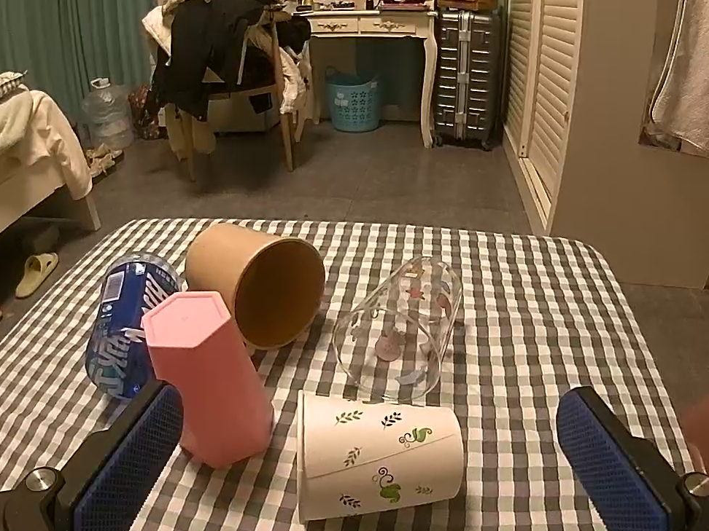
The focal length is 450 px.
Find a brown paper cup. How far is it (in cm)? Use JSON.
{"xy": [268, 277], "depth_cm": 37.0}
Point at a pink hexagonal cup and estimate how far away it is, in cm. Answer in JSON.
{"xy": [195, 344], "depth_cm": 20.9}
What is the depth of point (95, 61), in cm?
283.3
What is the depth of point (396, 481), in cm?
19.6
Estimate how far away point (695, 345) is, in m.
1.016
